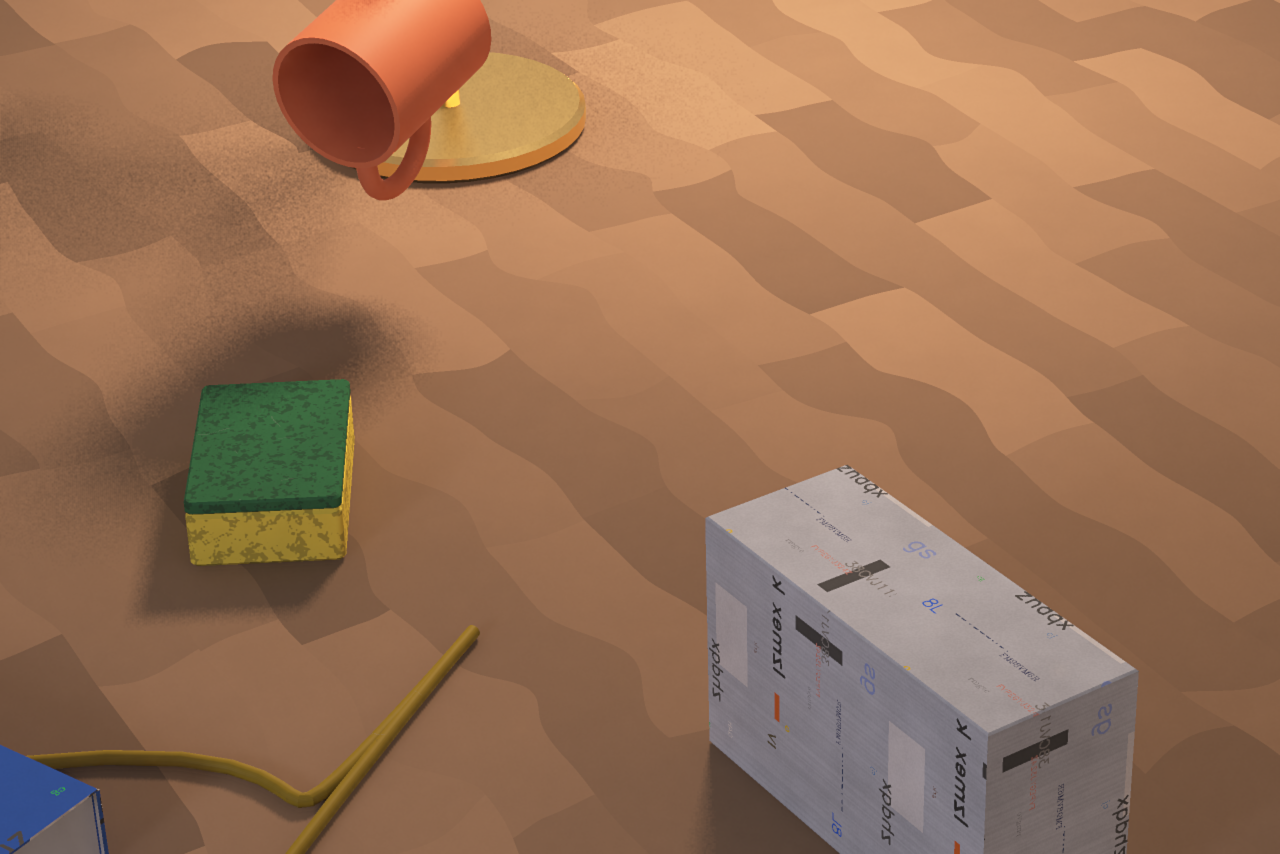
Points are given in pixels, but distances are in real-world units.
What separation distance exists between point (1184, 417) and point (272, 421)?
15.96 inches

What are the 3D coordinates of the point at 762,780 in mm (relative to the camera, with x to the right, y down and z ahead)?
(46, 132, 1148)

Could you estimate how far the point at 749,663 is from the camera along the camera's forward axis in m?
1.129

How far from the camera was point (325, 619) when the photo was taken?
125.5 centimetres

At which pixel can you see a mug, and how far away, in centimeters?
[404,63], 139.8 centimeters

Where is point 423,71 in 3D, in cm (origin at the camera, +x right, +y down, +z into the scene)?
(-9.9, -16.3, 140.8)

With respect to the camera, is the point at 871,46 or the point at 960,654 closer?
the point at 960,654

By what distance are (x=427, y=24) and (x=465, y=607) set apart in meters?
0.303

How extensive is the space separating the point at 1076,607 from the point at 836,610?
21.0cm

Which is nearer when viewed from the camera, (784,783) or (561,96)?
(784,783)

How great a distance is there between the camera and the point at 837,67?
1.717 meters

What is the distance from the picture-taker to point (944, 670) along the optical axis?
3.397 ft

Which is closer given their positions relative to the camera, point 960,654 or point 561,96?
point 960,654

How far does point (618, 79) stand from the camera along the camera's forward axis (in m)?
1.711

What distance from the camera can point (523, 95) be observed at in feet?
5.454

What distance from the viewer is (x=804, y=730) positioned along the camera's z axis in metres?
1.108

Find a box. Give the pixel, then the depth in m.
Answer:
(908, 683), 1.036 m

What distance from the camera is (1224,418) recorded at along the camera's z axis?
137.4 cm

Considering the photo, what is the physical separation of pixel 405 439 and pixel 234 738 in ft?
0.753
